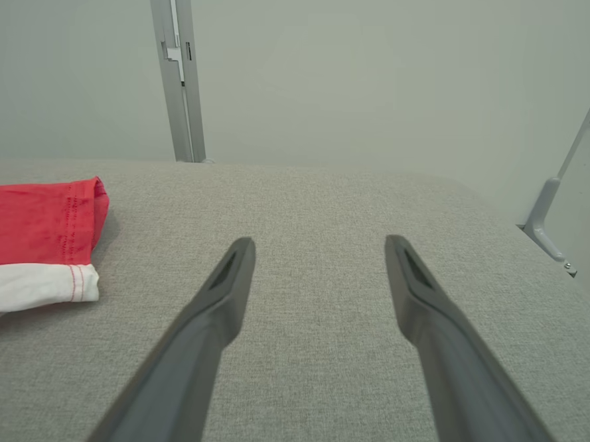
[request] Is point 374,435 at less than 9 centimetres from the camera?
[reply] no
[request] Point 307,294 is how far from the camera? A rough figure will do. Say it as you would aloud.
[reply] twenty-seven centimetres
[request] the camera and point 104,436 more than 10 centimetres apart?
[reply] no
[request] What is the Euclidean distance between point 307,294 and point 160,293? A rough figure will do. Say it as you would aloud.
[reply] eleven centimetres
